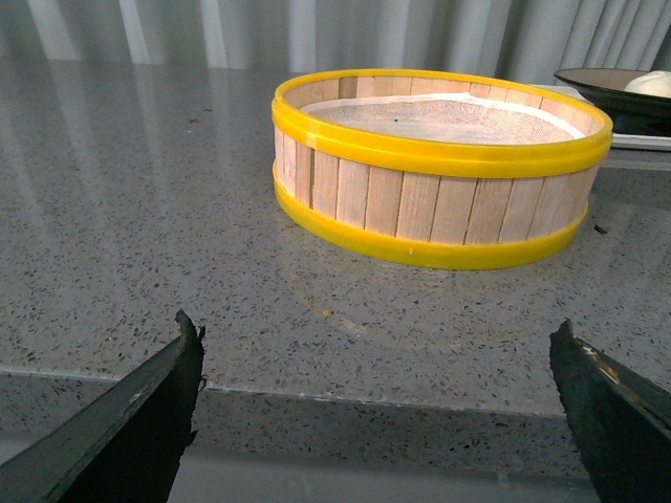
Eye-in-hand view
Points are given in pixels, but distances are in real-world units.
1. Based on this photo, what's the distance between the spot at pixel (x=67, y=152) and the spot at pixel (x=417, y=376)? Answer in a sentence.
The 3D distance between the spot at pixel (x=67, y=152) and the spot at pixel (x=417, y=376) comes to 0.35 m.
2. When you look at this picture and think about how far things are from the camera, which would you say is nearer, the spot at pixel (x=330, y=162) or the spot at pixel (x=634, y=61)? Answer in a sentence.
From the camera's viewpoint, the closer of the spot at pixel (x=330, y=162) and the spot at pixel (x=634, y=61) is the spot at pixel (x=330, y=162).
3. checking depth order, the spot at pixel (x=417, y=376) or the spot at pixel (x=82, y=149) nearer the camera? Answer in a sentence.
In the comparison between the spot at pixel (x=417, y=376) and the spot at pixel (x=82, y=149), the closer to the camera is the spot at pixel (x=417, y=376).
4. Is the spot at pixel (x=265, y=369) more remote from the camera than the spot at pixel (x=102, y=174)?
no
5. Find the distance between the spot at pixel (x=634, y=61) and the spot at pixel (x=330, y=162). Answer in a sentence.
The real-world distance between the spot at pixel (x=634, y=61) and the spot at pixel (x=330, y=162) is approximately 0.72 m.
